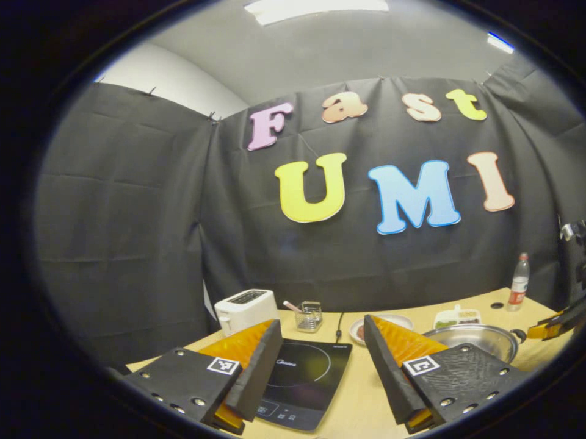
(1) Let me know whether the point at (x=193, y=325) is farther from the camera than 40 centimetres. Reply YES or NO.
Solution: YES
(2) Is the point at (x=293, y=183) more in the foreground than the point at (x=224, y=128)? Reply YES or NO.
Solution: YES
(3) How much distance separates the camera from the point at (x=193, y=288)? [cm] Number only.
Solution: 88.0
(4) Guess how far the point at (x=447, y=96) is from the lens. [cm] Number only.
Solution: 60.8
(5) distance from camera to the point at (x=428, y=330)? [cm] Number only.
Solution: 40.3
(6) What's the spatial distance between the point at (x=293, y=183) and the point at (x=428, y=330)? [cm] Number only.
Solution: 87.0
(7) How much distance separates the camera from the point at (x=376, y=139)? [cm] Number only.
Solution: 77.1
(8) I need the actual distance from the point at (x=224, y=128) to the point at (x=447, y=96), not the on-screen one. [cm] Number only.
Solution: 144.4
